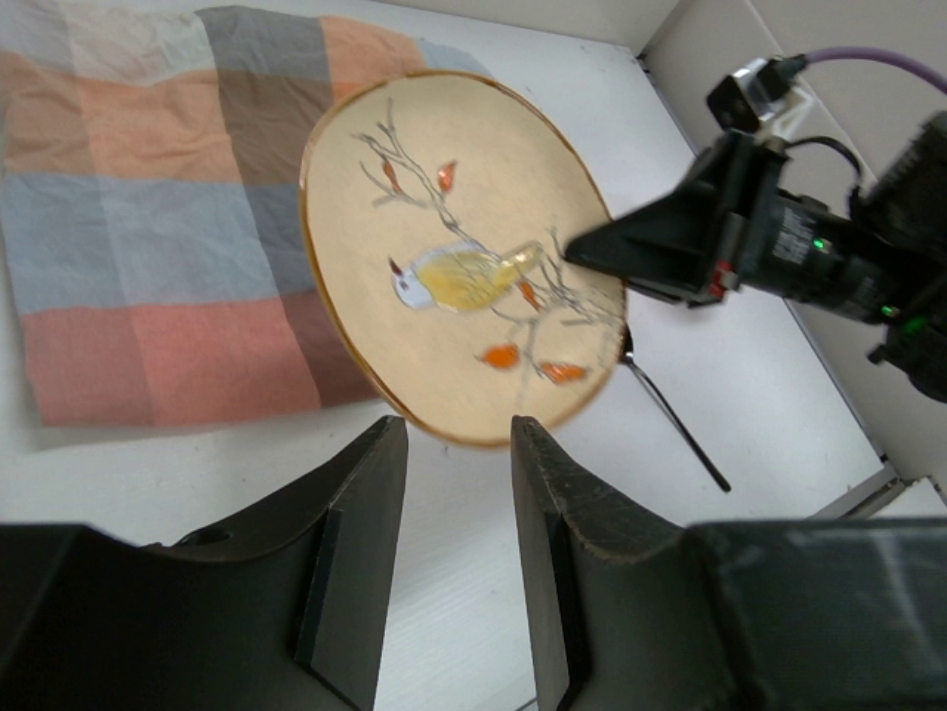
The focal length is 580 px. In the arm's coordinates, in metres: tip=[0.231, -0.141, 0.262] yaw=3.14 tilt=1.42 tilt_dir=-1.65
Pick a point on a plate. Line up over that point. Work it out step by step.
Plate: at (446, 193)
Spot straight below the gripper: (288, 579)
Offset right in the picture ≈ 0.027 m
Offset up in the picture ≈ 0.167 m
Picture right, in the arm's axes = (cos(yaw), sin(yaw)) = (cos(3.14), sin(3.14)) = (-1.000, 0.002)
Picture up, in the arm's axes = (-sin(yaw), cos(yaw)) = (-0.002, -1.000)
Move = offset right * picture right + offset up * picture up = 0.027 * (-1.000, 0.002) + 0.167 * (-0.002, -1.000) = (-0.027, -0.167) m
New position = tip + move = (0.231, -0.141) + (-0.027, -0.167) = (0.204, -0.308) m
Length of the move = sqrt((-0.027)^2 + (-0.167)^2) = 0.169 m
Lined up already (within 0.02 m)? 0.169 >= 0.02, so no
